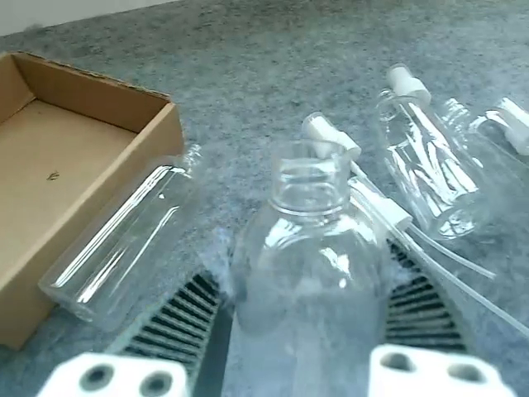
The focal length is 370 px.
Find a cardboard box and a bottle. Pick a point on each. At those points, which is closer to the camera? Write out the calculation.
Cardboard box: pixel (81, 131), depth ≈ 27.4 cm
Bottle: pixel (311, 260), depth ≈ 10.1 cm
Depths: 10.1 < 27.4
Answer: bottle
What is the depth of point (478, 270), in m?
0.203
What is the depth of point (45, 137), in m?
0.272
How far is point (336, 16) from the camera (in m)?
0.370
